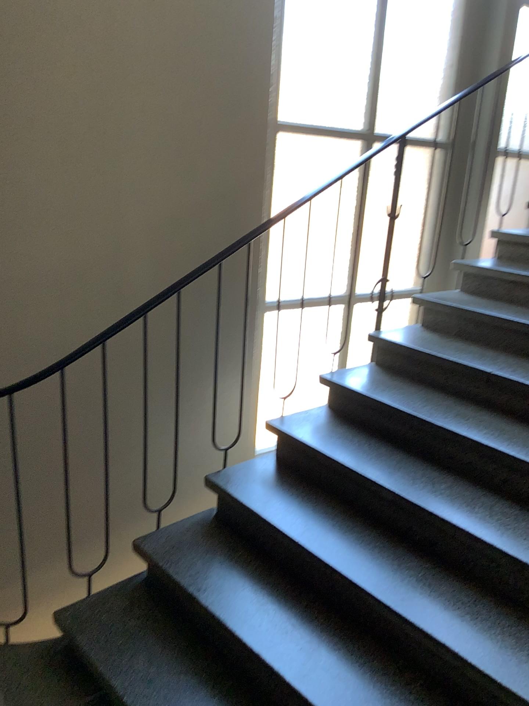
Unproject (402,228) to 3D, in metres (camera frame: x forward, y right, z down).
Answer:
(3.45, 0.82, -0.68)

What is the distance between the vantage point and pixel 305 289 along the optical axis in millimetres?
3066

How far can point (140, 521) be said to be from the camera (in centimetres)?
266

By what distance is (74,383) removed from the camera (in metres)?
2.31

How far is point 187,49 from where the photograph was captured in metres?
2.20

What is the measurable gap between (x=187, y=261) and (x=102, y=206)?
1.40ft

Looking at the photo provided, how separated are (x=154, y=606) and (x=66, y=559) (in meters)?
0.63

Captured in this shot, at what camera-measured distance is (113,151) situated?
84.5 inches

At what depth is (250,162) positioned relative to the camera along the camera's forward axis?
2508 millimetres

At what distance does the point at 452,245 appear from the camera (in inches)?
143

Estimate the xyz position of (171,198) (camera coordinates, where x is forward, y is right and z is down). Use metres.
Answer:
(2.33, -0.37, -0.58)

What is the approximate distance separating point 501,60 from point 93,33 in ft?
7.80

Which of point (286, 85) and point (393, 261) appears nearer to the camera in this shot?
point (286, 85)

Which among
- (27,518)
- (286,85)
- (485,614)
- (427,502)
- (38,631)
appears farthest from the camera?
(286,85)

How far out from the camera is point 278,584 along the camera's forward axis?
1.98 metres

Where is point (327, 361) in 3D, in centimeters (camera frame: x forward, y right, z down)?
(327, 36, 9)

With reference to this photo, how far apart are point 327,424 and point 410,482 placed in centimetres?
53

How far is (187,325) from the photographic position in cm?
254

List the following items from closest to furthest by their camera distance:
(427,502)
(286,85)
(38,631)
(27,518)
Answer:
(427,502) → (27,518) → (38,631) → (286,85)

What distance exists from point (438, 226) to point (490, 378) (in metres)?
1.53

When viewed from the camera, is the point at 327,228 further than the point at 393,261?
No

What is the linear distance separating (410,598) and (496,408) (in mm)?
954

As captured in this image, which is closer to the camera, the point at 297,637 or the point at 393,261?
the point at 297,637
